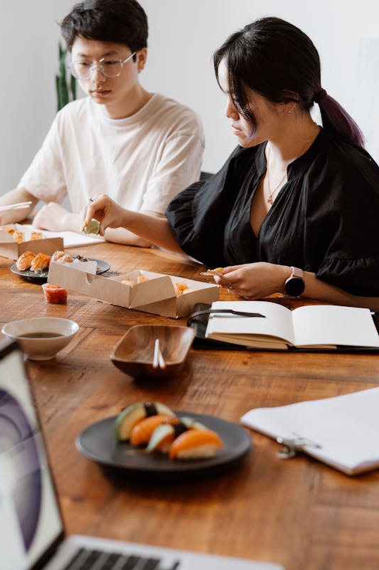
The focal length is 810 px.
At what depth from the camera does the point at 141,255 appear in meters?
2.46

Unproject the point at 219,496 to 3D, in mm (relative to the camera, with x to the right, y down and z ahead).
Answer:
(38, 267, 1024)

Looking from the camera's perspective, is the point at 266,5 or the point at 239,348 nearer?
the point at 239,348

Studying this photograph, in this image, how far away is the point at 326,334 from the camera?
5.38ft

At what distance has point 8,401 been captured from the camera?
846 millimetres

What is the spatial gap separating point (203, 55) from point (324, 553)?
155 inches

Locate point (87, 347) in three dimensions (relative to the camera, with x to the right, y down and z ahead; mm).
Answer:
(-200, 121, 1574)

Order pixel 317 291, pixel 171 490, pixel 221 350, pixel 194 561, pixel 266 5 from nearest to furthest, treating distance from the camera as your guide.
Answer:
1. pixel 194 561
2. pixel 171 490
3. pixel 221 350
4. pixel 317 291
5. pixel 266 5

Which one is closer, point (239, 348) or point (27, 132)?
point (239, 348)

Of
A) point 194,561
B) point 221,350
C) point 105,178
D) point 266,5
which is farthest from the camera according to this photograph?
point 266,5

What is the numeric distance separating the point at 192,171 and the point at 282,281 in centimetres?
111

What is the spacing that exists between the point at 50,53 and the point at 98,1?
2.10 metres

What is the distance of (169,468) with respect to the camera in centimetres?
102

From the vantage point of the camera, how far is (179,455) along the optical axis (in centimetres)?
105

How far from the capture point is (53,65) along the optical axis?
4.76 meters

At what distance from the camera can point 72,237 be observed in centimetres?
257

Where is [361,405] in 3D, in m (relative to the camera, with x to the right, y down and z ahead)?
(0.27, 0.19, 1.29)

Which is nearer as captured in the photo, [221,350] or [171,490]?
[171,490]

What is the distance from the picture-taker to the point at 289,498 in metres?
1.02

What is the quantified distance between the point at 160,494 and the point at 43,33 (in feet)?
13.5

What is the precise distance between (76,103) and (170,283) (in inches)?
65.0

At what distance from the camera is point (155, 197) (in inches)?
111

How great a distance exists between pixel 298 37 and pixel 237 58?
6.8 inches
